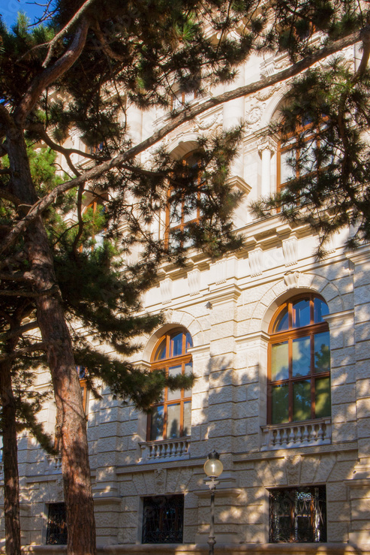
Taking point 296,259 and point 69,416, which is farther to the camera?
point 296,259

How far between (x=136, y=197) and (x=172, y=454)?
29.4ft

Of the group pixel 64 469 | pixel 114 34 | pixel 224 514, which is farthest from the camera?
pixel 224 514

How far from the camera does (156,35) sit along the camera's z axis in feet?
33.5

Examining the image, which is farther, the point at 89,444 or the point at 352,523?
the point at 89,444

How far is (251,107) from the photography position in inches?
775

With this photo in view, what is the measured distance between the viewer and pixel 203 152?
37.4 feet

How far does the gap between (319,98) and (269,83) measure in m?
0.91

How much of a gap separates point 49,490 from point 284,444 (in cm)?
982

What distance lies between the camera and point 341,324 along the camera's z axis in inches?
606

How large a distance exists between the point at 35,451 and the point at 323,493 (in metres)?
12.2

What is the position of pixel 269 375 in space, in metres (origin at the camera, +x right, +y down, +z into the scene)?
(2.11, 2.44, 17.07)

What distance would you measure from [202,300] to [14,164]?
370 inches

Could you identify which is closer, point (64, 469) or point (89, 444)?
point (64, 469)

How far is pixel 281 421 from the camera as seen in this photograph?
1645cm

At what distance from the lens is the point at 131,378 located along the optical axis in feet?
41.0

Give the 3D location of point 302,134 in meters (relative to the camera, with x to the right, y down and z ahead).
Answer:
(1.73, -2.11, 9.92)

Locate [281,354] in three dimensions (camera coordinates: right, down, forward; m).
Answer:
(2.40, 1.93, 16.97)

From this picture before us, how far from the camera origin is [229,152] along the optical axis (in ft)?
35.9

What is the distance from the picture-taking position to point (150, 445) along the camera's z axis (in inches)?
755

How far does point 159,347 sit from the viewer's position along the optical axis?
20436 millimetres

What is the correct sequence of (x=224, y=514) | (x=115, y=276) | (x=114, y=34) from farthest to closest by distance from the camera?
(x=224, y=514), (x=115, y=276), (x=114, y=34)

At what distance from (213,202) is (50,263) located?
10.4 ft
